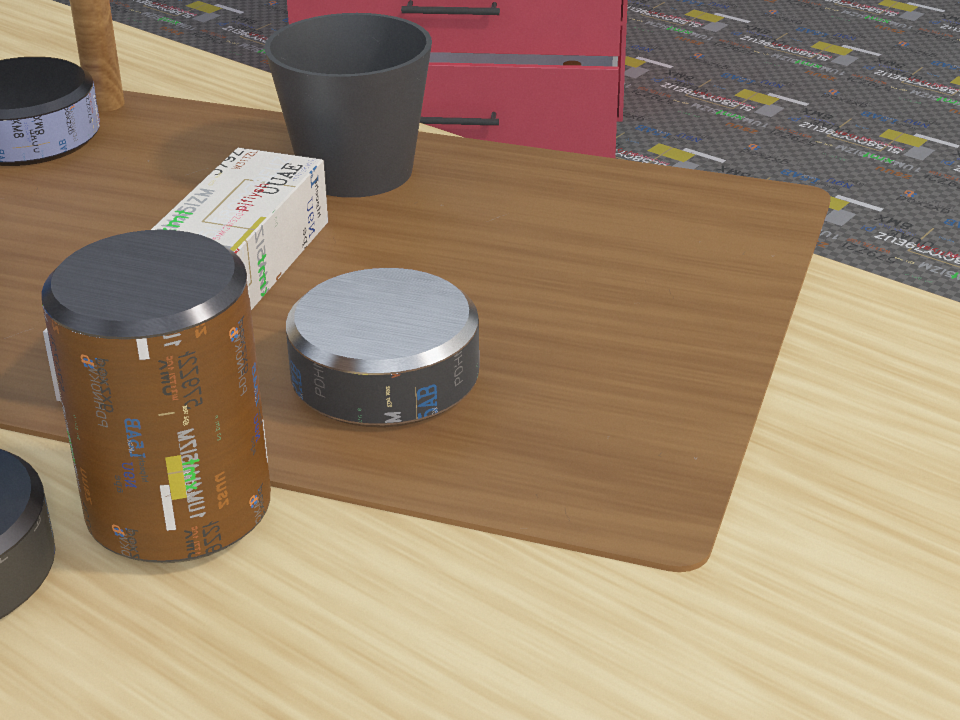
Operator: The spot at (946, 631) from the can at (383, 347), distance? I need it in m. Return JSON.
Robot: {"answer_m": 0.253}
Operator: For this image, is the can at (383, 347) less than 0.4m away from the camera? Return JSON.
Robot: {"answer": false}
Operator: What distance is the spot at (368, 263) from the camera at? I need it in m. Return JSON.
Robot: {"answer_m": 0.791}
